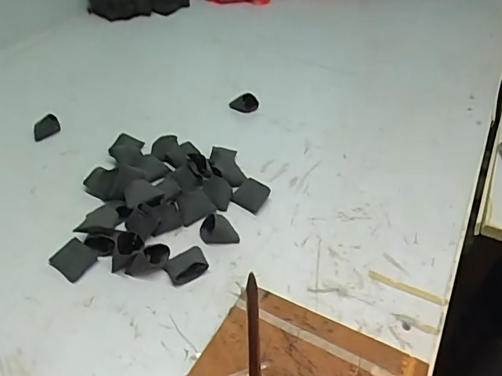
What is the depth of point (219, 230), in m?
0.489
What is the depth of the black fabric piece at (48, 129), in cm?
65.3
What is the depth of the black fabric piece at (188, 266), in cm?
47.0
